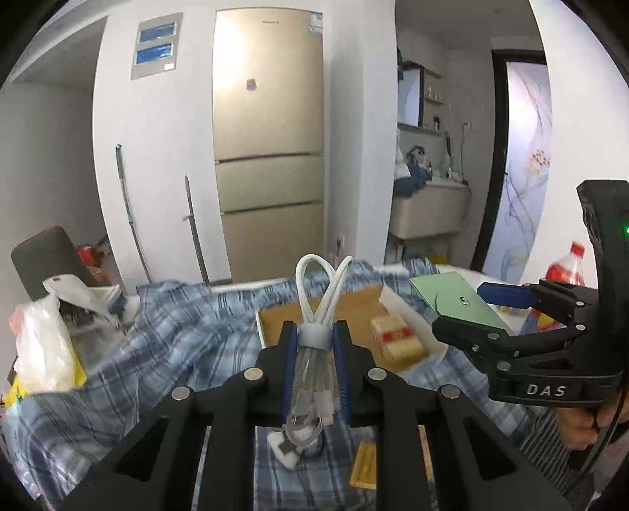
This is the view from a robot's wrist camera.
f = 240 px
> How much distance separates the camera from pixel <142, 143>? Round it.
112 centimeters.
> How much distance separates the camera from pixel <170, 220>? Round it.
143 centimeters.
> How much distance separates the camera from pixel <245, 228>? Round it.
115 centimeters.
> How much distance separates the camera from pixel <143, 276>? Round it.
151 centimeters.
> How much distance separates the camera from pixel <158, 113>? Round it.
107 centimeters.
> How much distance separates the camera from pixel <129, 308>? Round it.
41 centimeters.
